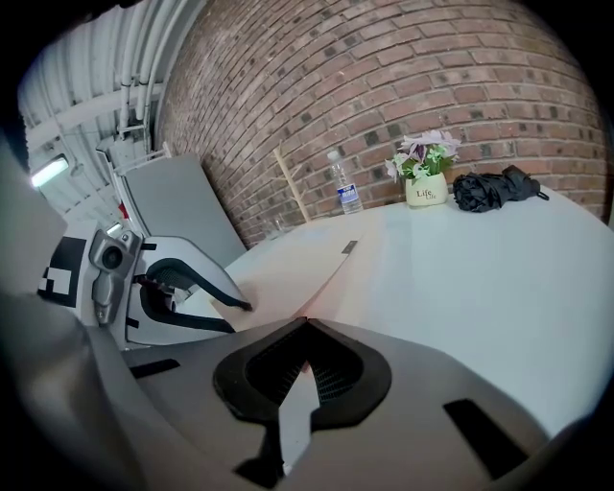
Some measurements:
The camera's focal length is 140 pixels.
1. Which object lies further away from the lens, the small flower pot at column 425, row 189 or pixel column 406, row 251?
the small flower pot at column 425, row 189
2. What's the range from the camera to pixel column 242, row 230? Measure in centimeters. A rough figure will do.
107 centimeters
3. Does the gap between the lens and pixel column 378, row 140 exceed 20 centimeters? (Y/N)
Y
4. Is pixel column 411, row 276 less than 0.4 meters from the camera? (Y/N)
Y
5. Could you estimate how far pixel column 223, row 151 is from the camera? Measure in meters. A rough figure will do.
0.72 meters
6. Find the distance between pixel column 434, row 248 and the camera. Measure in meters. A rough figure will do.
0.20 meters
